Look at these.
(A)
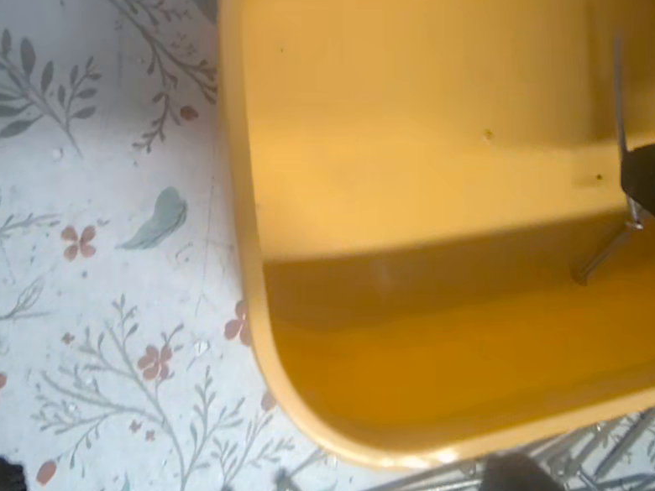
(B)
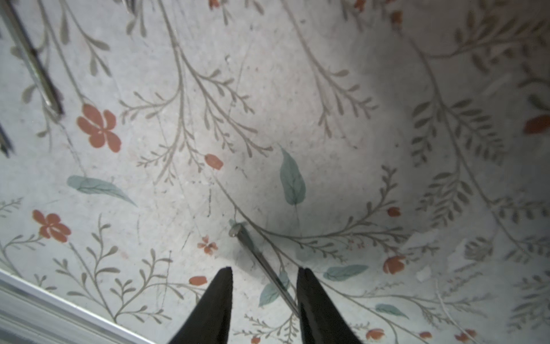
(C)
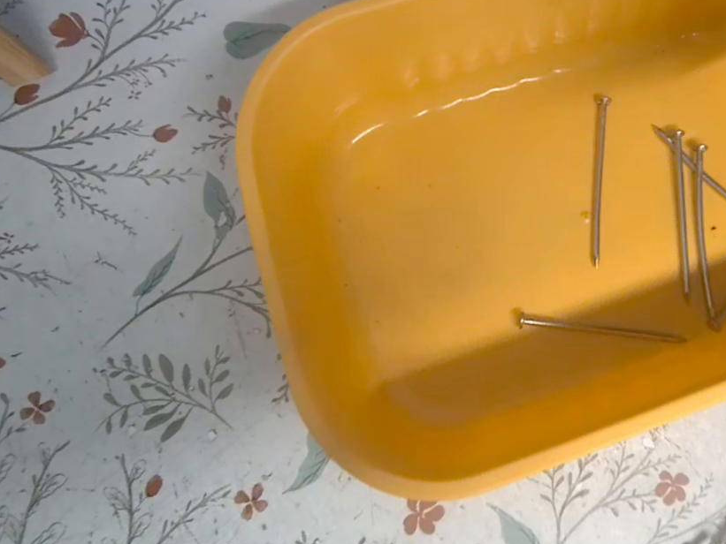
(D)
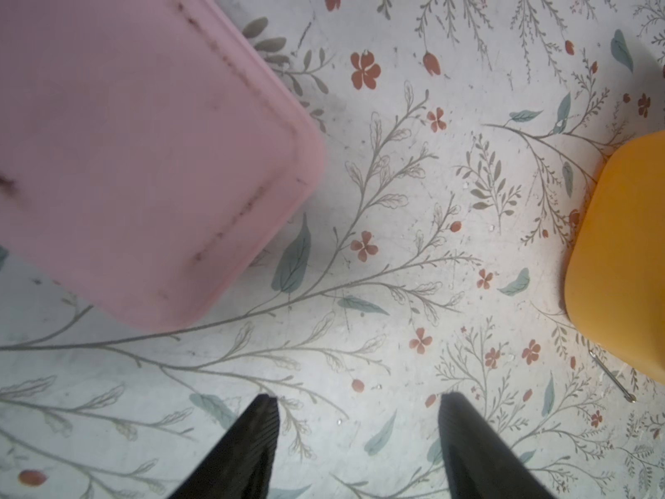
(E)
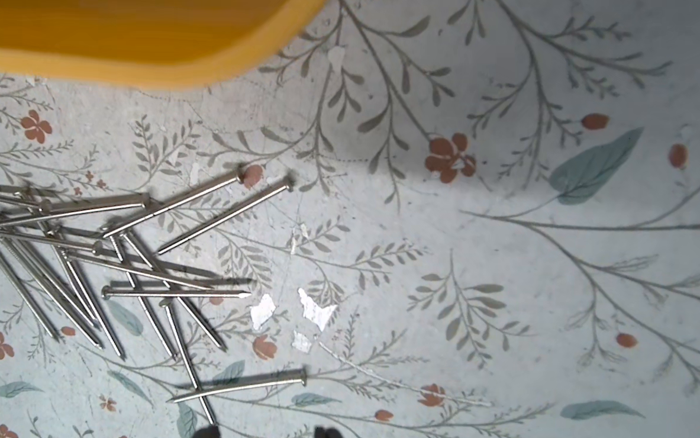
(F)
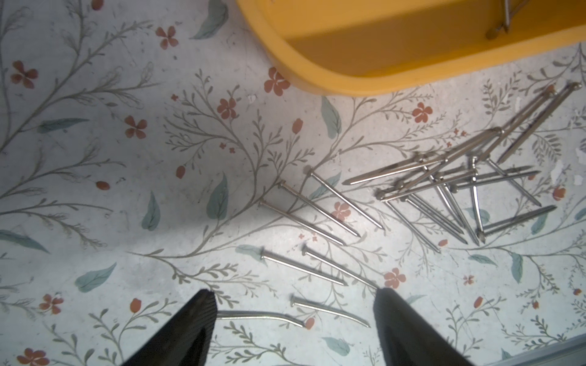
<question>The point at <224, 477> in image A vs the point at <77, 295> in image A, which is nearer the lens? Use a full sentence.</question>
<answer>Comparing how far the point at <224, 477> in image A and the point at <77, 295> in image A are from the camera, the nearer is the point at <77, 295> in image A.</answer>
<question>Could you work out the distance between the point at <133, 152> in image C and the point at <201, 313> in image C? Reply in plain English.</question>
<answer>Straight-line distance, the point at <133, 152> in image C to the point at <201, 313> in image C: 75 millimeters.</answer>
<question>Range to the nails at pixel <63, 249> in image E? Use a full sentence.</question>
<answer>The camera is separated from the nails at pixel <63, 249> in image E by 172 millimeters.</answer>
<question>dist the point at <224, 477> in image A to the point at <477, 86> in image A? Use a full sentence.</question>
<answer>The point at <224, 477> in image A and the point at <477, 86> in image A are 174 millimeters apart.</answer>
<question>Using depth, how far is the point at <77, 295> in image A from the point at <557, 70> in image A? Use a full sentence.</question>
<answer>The estimated distance from the point at <557, 70> in image A to the point at <77, 295> in image A is 211 millimeters.</answer>
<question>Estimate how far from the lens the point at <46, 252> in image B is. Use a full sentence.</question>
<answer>The point at <46, 252> in image B appears at a camera distance of 107 millimeters.</answer>
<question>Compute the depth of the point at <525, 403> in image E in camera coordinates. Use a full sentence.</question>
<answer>From where the picture was taken, the point at <525, 403> in image E is about 203 millimeters away.</answer>
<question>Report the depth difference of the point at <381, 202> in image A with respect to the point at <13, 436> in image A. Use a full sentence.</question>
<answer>Measured from the camera, the point at <381, 202> in image A sits behind the point at <13, 436> in image A by 39 millimeters.</answer>
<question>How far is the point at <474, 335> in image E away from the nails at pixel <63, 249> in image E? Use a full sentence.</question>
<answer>The point at <474, 335> in image E and the nails at pixel <63, 249> in image E are 197 millimeters apart.</answer>
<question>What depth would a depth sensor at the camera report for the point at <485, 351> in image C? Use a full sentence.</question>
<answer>The point at <485, 351> in image C has a depth from the camera of 249 millimeters.</answer>
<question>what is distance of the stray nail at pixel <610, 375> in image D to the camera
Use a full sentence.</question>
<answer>The scene depth at the stray nail at pixel <610, 375> in image D is 211 millimeters.</answer>
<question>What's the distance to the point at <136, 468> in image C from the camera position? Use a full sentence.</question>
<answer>Judging by eye, the point at <136, 468> in image C is 273 millimeters from the camera.</answer>
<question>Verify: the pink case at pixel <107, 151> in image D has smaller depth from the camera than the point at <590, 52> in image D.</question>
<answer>Yes</answer>
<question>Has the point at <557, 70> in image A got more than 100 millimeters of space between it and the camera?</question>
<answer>Yes</answer>
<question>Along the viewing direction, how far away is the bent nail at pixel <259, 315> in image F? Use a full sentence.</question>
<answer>The camera sees the bent nail at pixel <259, 315> in image F at a depth of 161 millimeters.</answer>
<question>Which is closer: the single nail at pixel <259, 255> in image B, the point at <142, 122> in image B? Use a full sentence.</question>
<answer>Weighing the single nail at pixel <259, 255> in image B against the point at <142, 122> in image B for camera distance, the nearer is the point at <142, 122> in image B.</answer>
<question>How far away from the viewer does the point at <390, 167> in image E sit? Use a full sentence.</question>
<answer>The distance from the camera to the point at <390, 167> in image E is 169 millimeters.</answer>
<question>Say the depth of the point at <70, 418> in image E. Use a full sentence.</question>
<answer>The estimated depth of the point at <70, 418> in image E from the camera is 203 millimeters.</answer>
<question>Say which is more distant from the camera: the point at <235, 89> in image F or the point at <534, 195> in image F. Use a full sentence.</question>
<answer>Of the point at <235, 89> in image F and the point at <534, 195> in image F, the one farther from the camera is the point at <534, 195> in image F.</answer>
